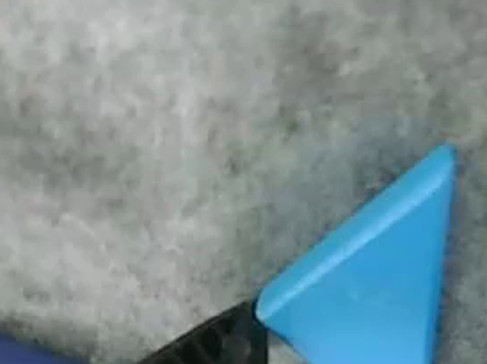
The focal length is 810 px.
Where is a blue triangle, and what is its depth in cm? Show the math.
Pixel: (352, 304)
Edge pixels: (273, 281), (439, 300)
Size in pixels = √((439 − 273)² + (300 − 281)²) = 167 px
Actual size ≈ 2.2 cm
Depth = focal length × actual size / size in pixels = 810 × 2.2 / 167 = 10.7 cm
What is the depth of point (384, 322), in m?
0.108
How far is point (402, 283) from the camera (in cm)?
10.5
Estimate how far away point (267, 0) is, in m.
0.094
